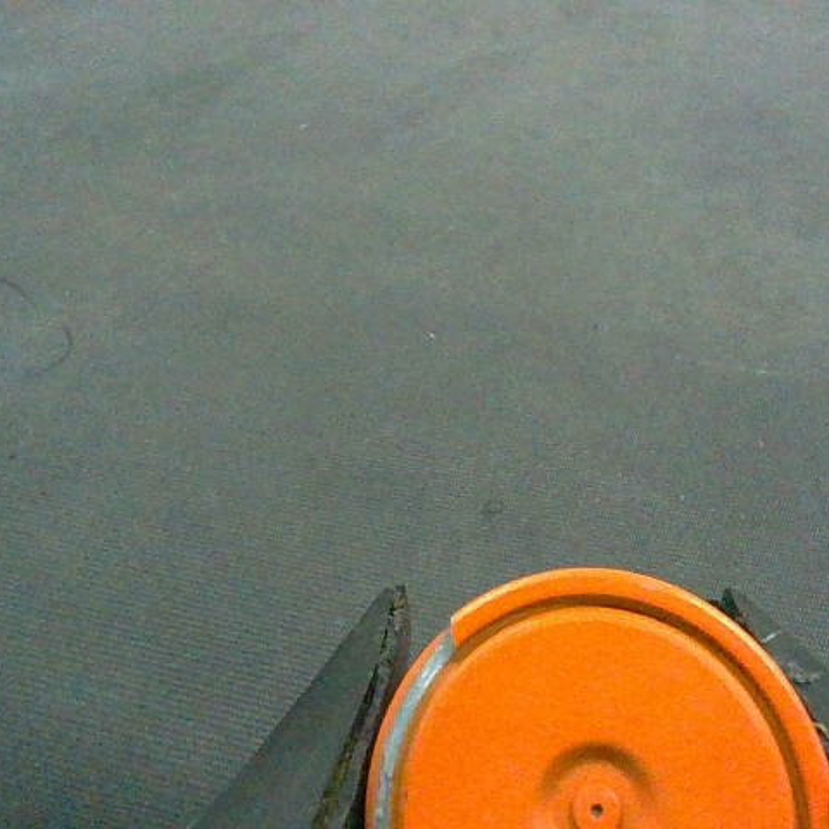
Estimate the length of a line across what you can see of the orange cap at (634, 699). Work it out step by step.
True size ≈ 4.0 cm
Endpoints: (394, 699), (798, 699)
Size in pixels = 798 − 394 = 404 px
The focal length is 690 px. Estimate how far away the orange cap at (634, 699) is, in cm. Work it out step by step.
Depth = focal length × true size ÷ size in pixels = 690 × 4.0 ÷ 404 = 6.8 cm
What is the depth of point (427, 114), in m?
0.555
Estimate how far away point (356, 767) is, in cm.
6.6
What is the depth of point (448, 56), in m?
0.641
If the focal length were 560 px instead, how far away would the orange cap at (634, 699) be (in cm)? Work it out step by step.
Depth = focal length × true size ÷ size in pixels = 560 × 4.0 ÷ 404 = 5.5 cm
